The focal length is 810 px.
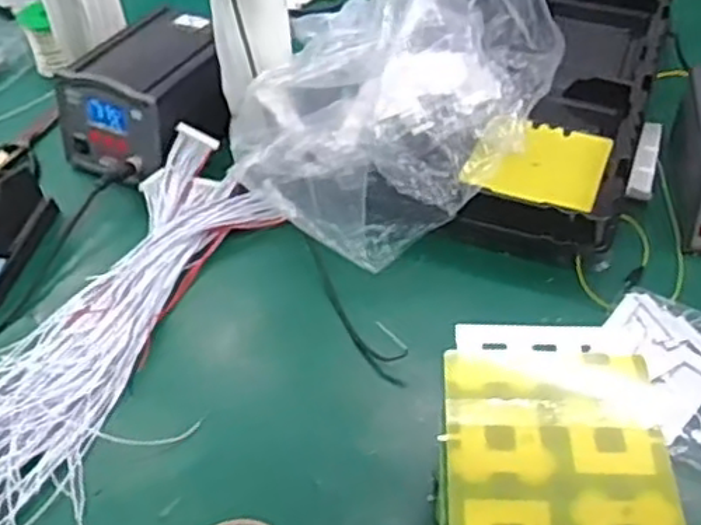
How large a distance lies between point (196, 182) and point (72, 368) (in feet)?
0.781

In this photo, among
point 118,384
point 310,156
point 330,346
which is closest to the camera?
point 118,384

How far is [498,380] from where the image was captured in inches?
20.82

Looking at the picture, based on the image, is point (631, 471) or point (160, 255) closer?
point (631, 471)

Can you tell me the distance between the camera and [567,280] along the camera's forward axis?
2.496 ft

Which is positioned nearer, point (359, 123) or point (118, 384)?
point (118, 384)

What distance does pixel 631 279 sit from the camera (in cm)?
76.6

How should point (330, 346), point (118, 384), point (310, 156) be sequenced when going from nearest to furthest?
point (118, 384) → point (310, 156) → point (330, 346)

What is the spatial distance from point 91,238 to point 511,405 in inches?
19.57

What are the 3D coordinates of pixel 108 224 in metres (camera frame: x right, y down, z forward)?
(-0.241, -0.035, 0.848)

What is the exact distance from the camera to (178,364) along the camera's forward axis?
0.814m

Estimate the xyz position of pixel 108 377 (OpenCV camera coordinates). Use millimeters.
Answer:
(-198, 97, 687)

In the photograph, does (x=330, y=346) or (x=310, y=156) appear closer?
(x=310, y=156)

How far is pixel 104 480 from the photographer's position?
2.071 ft

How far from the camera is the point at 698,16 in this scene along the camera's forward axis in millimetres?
1118

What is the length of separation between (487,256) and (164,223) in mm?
317

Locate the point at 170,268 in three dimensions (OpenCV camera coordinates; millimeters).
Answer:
(-162, 7, 758)

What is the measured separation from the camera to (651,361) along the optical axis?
2.268ft

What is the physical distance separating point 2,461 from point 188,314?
0.788 ft

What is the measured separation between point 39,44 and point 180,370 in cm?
45.6

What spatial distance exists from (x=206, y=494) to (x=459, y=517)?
245 millimetres

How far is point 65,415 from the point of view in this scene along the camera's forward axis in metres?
0.660

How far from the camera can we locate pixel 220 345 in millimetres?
828
